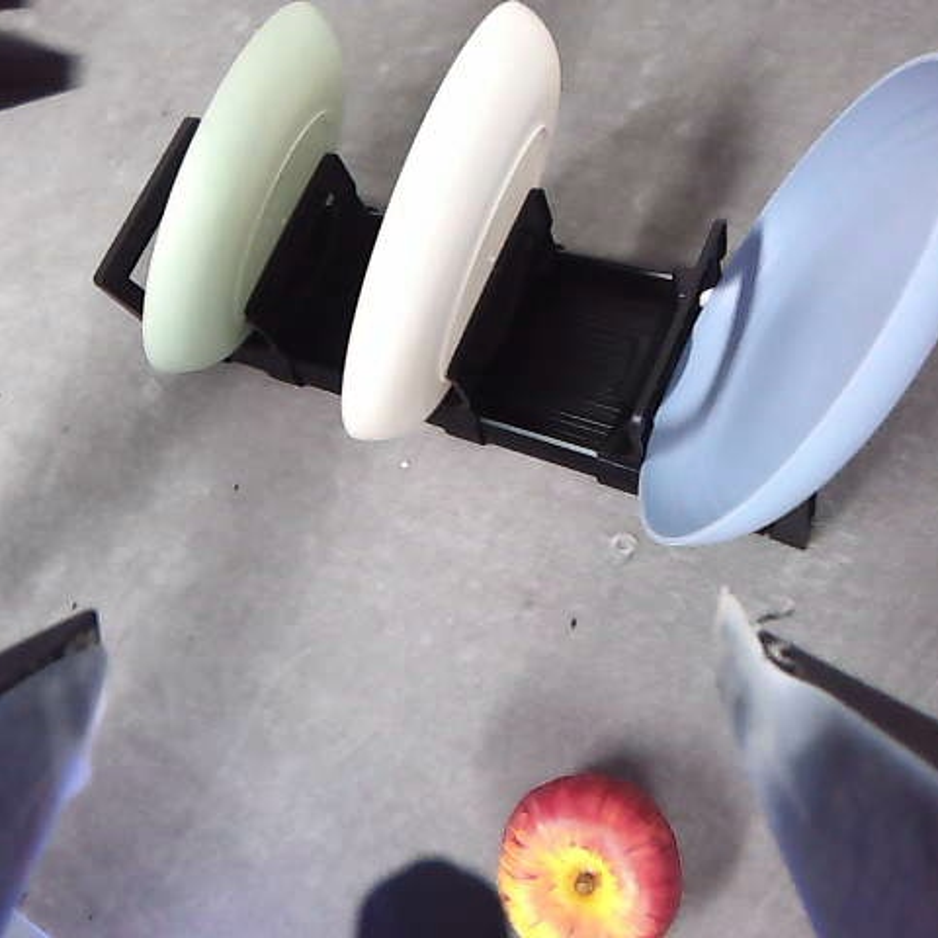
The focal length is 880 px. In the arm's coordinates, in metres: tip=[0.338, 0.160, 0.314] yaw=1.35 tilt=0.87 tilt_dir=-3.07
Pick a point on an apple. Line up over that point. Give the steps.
Apple: pixel (589, 860)
Going straight down, the gripper lands at: (612, 795)
Offset right in the picture ≈ -0.010 m
Offset up in the picture ≈ -0.023 m
Picture right, in the arm's axes = (cos(yaw), sin(yaw)) = (cos(1.35), sin(1.35)) = (0.219, 0.976)
Picture up, in the arm's axes = (-sin(yaw), cos(yaw)) = (-0.976, 0.219)
Move = offset right × picture right + offset up × picture up = -0.010 × (0.219, 0.976) + (-0.023) × (-0.976, 0.219) = (0.020, -0.015) m
Target = tip + move = (0.338, 0.160) + (0.020, -0.015) = (0.358, 0.145) m
Length of the move = √(0.020² + (-0.015)²) = 0.025 m
Lined up before the move (within 0.02 m)? 0.025 ≥ 0.02, so no
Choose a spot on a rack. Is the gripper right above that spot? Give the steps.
Rack: pixel (573, 352)
Going straight down, the gripper lands at: (612, 795)
Offset right in the picture ≈ -0.006 m
Offset up in the picture ≈ 0.222 m
Picture right, in the arm's axes = (cos(yaw), sin(yaw)) = (cos(1.35), sin(1.35)) = (0.219, 0.976)
Picture up, in the arm's axes = (-sin(yaw), cos(yaw)) = (-0.976, 0.219)
Move = offset right × picture right + offset up × picture up = -0.006 × (0.219, 0.976) + 0.222 × (-0.976, 0.219) = (-0.218, 0.043) m
Target = tip + move = (0.338, 0.160) + (-0.218, 0.043) = (0.120, 0.203) m
Length of the move = √((-0.218)² + 0.043²) = 0.222 m
Lined up (within 0.02 m)? 0.222 ≥ 0.02, so no
